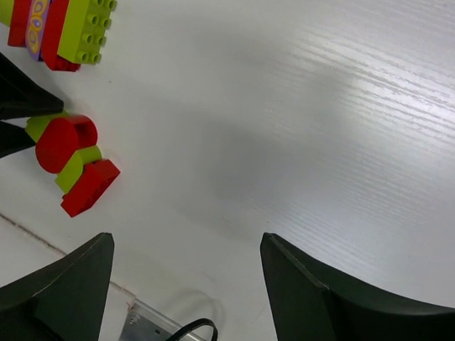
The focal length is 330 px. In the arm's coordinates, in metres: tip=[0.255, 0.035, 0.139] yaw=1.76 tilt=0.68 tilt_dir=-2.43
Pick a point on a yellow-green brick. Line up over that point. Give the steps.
Yellow-green brick: at (91, 3)
Going straight down, the gripper lands at: (254, 171)
Gap right in the image ≈ -0.134 m
Gap up in the image ≈ 0.138 m
Image right, in the arm's axes = (cos(yaw), sin(yaw)) = (cos(1.76), sin(1.76)) = (-0.188, 0.982)
Image up, in the arm's axes = (-sin(yaw), cos(yaw)) = (-0.982, -0.188)
Move = gap right * image right + gap up * image up = -0.134 * (-0.188, 0.982) + 0.138 * (-0.982, -0.188) = (-0.110, -0.158) m
Target = tip + move = (0.255, 0.035) + (-0.110, -0.158) = (0.145, -0.123) m
Distance to move = sqrt((-0.110)^2 + (-0.158)^2) = 0.193 m
Lined up to begin with (within 0.02 m)? 0.193 >= 0.02, so no
